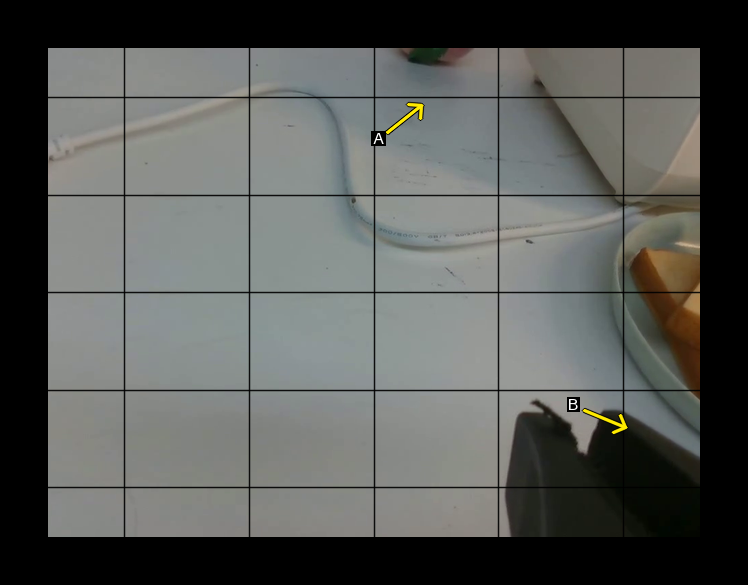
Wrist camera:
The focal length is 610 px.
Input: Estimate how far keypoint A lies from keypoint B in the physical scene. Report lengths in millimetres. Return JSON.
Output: {"result_mm": 383}
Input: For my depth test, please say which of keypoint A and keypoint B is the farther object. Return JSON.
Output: {"result": "keypoint A"}
